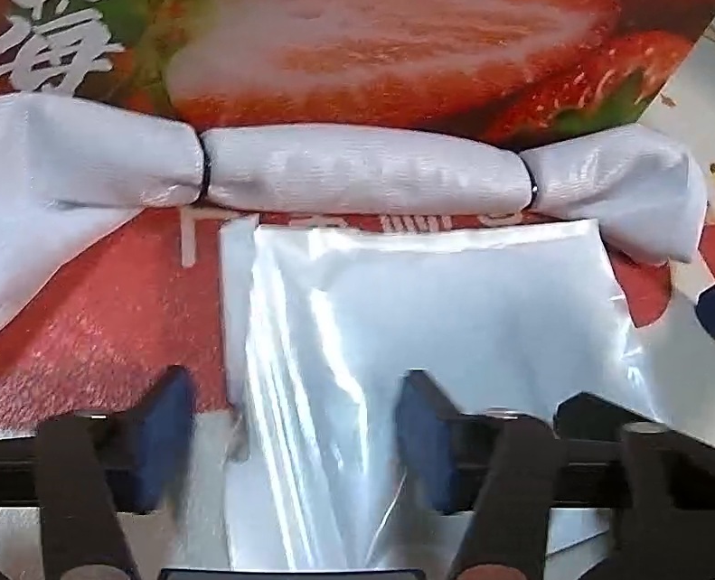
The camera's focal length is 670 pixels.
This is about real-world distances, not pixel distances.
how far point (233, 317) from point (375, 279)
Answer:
1.7 in
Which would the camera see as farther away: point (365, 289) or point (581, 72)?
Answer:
Point (581, 72)
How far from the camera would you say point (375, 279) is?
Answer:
7.8 in
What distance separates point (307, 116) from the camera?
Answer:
8.2 in
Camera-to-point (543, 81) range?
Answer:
9.1 in
